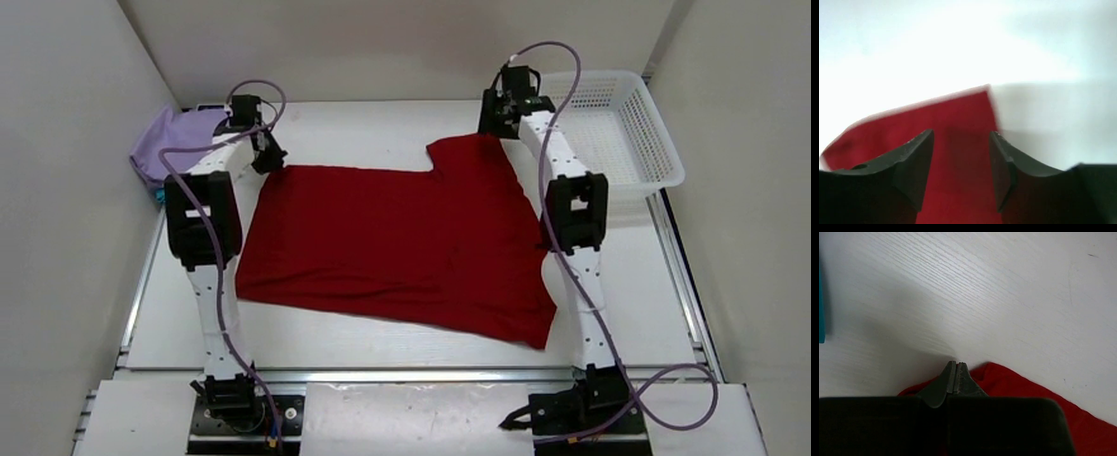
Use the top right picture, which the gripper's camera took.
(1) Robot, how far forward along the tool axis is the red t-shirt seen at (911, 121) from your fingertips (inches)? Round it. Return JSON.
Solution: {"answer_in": 1}
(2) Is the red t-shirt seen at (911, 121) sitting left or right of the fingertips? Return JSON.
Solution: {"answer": "left"}
